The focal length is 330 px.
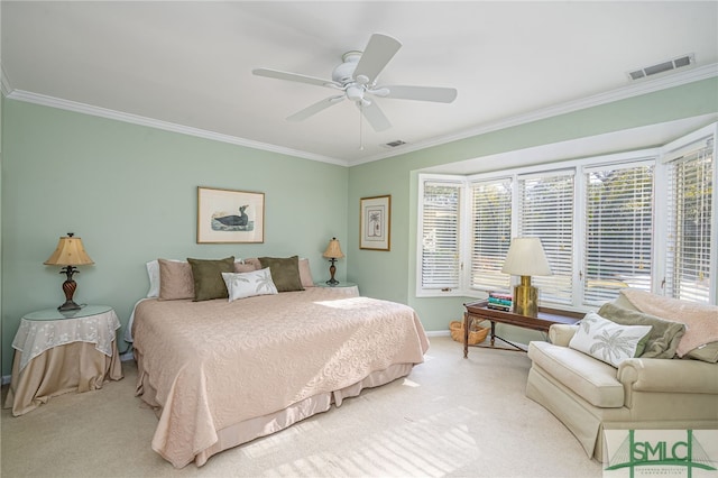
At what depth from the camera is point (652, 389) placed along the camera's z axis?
200 centimetres

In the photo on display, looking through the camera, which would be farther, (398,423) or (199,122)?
(199,122)

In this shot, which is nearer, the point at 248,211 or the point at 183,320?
the point at 183,320

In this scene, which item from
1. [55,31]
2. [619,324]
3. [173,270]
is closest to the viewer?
[55,31]

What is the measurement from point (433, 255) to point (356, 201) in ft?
5.08

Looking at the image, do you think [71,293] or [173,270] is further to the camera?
[173,270]

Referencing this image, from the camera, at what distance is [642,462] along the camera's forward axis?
197 centimetres

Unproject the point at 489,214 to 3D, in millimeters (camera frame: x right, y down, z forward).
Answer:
(1731, -319, 4387)

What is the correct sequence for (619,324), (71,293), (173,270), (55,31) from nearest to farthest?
(55,31), (619,324), (71,293), (173,270)

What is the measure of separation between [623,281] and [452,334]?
1.96m

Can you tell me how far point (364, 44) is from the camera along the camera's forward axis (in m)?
2.15

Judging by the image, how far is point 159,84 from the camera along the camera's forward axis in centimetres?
276

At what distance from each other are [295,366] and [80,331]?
74.6 inches

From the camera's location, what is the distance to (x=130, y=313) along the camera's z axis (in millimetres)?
3496

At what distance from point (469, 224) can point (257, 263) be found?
9.45 ft

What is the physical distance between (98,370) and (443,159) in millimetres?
4141

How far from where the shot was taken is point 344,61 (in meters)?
2.31

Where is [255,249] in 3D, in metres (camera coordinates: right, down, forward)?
(-1.40, 0.14, 4.47)

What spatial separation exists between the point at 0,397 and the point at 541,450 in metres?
4.04

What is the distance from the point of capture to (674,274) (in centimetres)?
288

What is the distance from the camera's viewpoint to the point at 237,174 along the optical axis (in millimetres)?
4281

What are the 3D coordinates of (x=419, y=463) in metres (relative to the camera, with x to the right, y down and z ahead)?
(0.36, 1.34, 1.97)

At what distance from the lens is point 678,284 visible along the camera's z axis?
2.83 m
